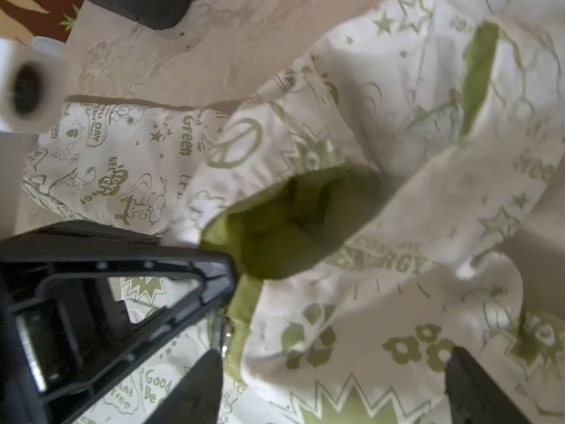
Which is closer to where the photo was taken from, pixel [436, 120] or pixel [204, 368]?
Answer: Pixel [204, 368]
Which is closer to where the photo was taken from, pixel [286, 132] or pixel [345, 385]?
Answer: Pixel [345, 385]
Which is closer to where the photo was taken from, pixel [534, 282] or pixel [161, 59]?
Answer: Pixel [534, 282]
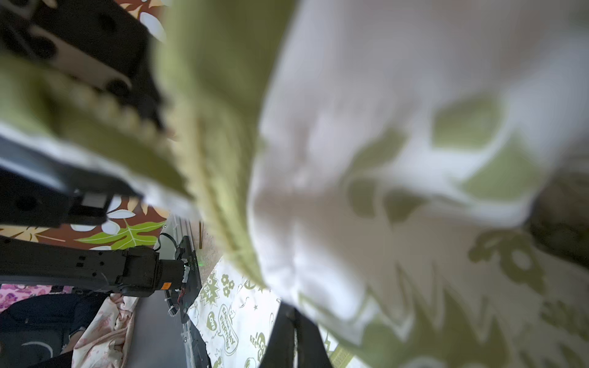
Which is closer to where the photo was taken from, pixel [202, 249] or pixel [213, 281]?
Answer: Pixel [213, 281]
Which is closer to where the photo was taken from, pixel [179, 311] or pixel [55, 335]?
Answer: Pixel [179, 311]
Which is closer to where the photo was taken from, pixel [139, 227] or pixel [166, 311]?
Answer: Pixel [166, 311]
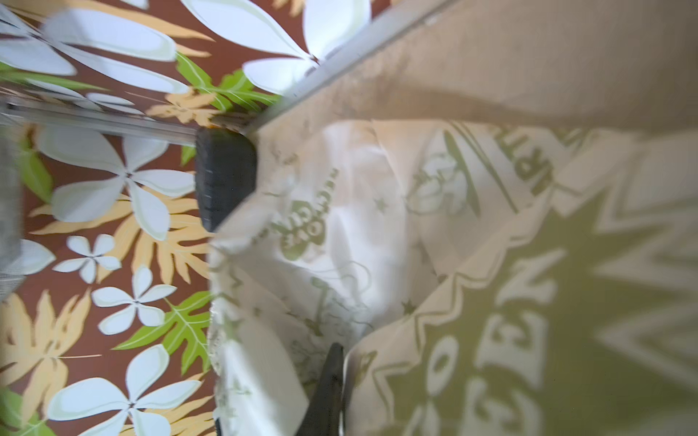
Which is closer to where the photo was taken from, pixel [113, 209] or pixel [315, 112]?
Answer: Pixel [315, 112]
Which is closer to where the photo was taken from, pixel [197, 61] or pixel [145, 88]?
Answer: Pixel [197, 61]
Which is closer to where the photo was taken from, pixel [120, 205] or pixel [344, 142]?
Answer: Pixel [344, 142]
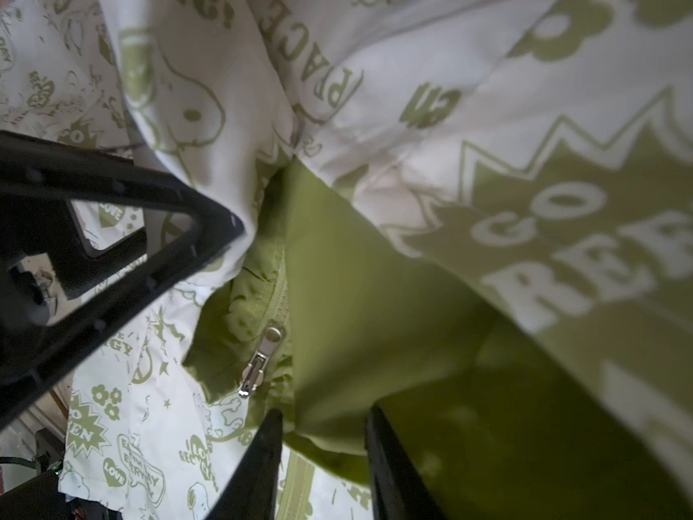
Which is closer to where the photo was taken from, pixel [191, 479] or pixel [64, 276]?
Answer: Pixel [64, 276]
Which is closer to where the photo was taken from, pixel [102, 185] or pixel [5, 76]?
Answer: Pixel [102, 185]
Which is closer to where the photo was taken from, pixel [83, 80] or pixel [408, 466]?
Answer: Pixel [408, 466]
